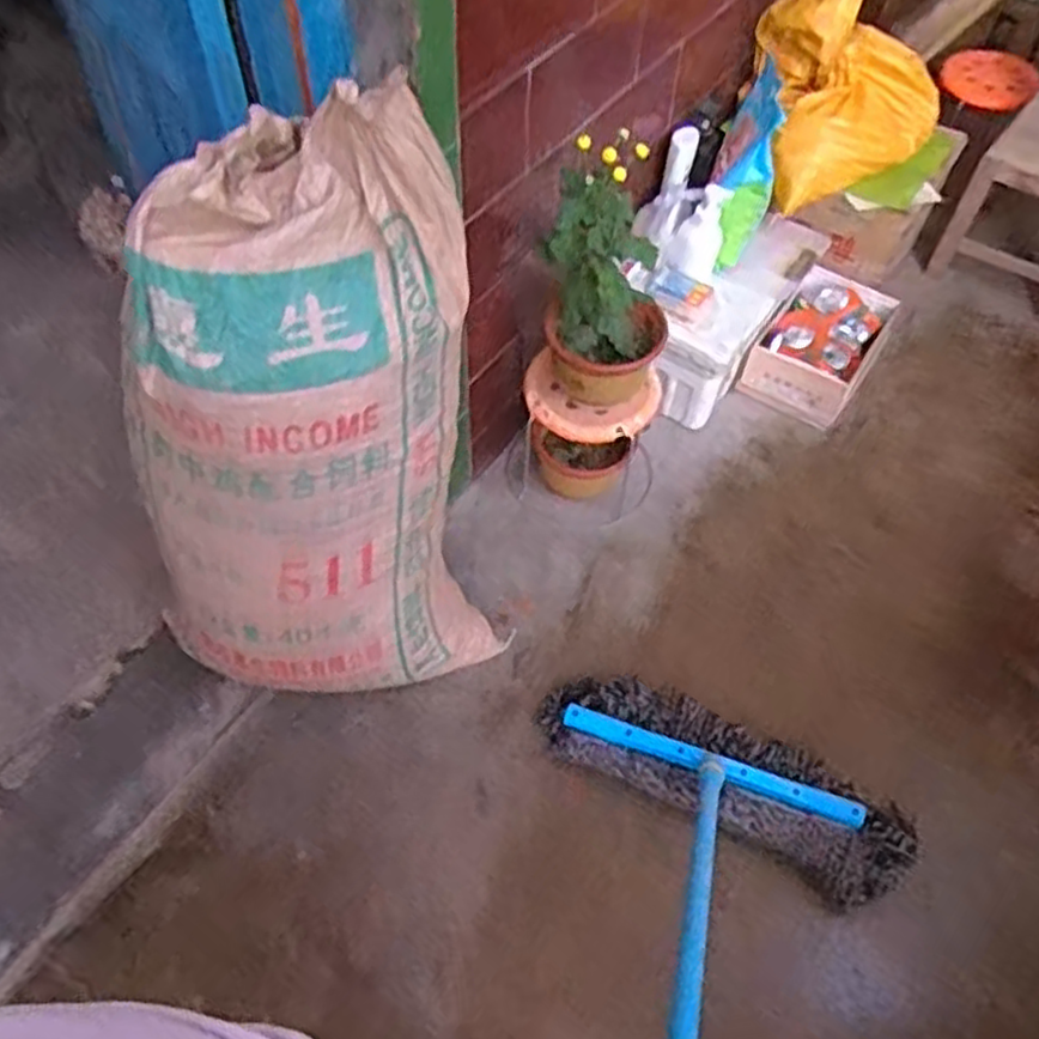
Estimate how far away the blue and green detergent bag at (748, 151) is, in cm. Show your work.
Endpoints: (765, 57), (728, 267)
Actual span ≈ 35.6 cm
Span in pixels = √((765 - 728)² + (267 - 57)²) = 213 px
Focal length ≈ 860 px
Depth = focal length × actual span / span in pixels = 860 × 35.6 / 213 = 143.7 cm
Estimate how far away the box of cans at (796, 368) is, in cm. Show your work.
Endpoints: (849, 279), (783, 412)
Actual span ≈ 28.3 cm
Span in pixels = √((849 - 783)² + (412 - 279)²) = 148 px
Depth = focal length × actual span / span in pixels = 860 × 28.3 / 148 = 164.4 cm
